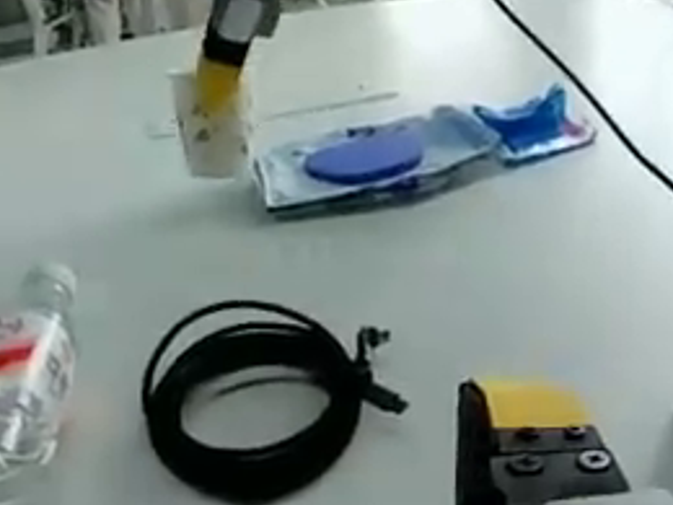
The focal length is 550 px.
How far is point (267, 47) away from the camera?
86.6 centimetres

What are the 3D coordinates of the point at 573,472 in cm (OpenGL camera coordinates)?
(4.4, -4.0, -8.6)

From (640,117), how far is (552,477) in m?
0.59

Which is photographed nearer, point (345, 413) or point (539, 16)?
point (345, 413)

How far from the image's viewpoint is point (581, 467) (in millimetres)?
87

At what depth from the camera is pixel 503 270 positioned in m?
0.35

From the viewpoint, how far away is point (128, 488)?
8.72 inches

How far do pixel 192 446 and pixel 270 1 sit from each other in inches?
9.86

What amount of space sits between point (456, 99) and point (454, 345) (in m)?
0.39

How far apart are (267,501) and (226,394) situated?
0.07 m

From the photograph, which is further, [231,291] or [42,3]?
[42,3]

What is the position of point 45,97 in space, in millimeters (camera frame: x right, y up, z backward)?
(-438, 232, -721)

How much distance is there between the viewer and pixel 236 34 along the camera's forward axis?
1.011 ft

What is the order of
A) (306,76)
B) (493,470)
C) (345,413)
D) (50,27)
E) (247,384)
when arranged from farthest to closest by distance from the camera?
1. (50,27)
2. (306,76)
3. (247,384)
4. (345,413)
5. (493,470)

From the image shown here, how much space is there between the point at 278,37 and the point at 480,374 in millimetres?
790

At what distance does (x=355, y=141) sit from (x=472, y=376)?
0.911ft

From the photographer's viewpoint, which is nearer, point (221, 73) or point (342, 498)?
point (342, 498)

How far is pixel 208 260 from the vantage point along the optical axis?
1.221ft

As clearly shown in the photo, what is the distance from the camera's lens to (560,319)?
0.31 metres

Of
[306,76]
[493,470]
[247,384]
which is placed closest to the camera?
[493,470]

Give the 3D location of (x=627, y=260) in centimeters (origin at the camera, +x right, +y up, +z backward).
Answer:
(21.0, -1.5, -35.0)

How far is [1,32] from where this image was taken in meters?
2.30

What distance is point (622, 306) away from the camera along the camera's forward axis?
31.4cm
